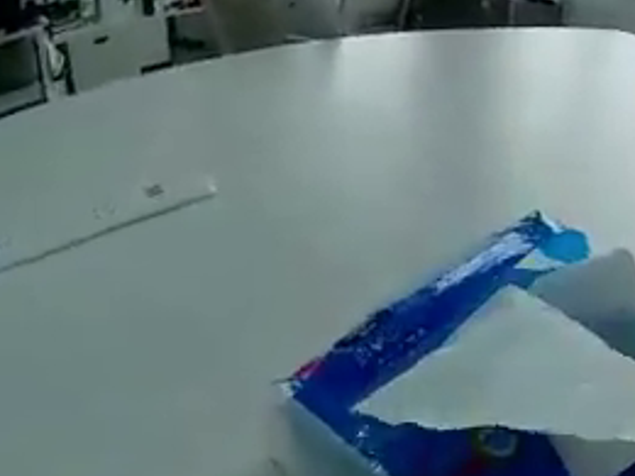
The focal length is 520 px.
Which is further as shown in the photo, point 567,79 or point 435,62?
point 435,62

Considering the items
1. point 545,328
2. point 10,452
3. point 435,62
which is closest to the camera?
point 545,328

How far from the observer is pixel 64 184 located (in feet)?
1.397

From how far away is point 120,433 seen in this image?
0.182 m

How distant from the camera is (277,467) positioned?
165 millimetres

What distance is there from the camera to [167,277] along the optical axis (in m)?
0.278

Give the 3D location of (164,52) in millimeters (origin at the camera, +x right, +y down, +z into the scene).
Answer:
(-986, -1148, 2994)

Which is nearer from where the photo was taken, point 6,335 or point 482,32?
point 6,335

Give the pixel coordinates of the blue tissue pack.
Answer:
[470,462]

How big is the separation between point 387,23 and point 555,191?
7.597 ft

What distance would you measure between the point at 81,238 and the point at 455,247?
24.6 cm

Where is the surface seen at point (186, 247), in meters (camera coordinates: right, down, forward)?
(-0.079, 0.005, 0.306)

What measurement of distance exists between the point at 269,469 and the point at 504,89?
0.587m

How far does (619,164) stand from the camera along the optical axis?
38.2 cm

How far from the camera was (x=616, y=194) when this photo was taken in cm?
33.4

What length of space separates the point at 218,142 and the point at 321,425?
1.138 ft

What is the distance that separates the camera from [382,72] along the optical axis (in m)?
0.720

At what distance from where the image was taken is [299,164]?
407 millimetres
